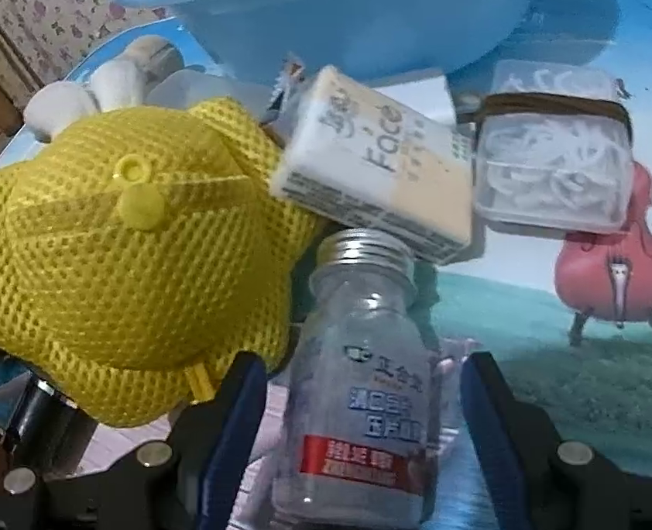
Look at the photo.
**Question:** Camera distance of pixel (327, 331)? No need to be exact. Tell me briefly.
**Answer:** The z-distance from the camera to pixel (327, 331) is 12 cm.

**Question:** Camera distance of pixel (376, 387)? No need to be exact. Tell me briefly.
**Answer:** The z-distance from the camera to pixel (376, 387) is 12 cm.

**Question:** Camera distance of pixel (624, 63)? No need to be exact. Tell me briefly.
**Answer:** The z-distance from the camera to pixel (624, 63) is 20 cm.

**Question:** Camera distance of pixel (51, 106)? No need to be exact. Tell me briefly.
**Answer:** The z-distance from the camera to pixel (51, 106) is 14 cm.

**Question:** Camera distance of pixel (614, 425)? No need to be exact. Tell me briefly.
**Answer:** The z-distance from the camera to pixel (614, 425) is 11 cm.

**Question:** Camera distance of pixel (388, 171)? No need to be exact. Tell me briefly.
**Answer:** The z-distance from the camera to pixel (388, 171) is 14 cm.

